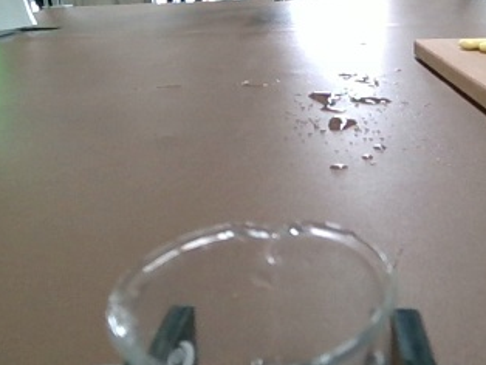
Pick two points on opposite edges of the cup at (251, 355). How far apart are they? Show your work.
Actual size ≈ 5.8 cm
Endpoints: (123, 355), (390, 355)
Size in pixels = 390 - 123 = 267 px
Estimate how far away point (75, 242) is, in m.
0.254
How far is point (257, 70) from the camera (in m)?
0.625
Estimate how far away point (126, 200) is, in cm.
29.8
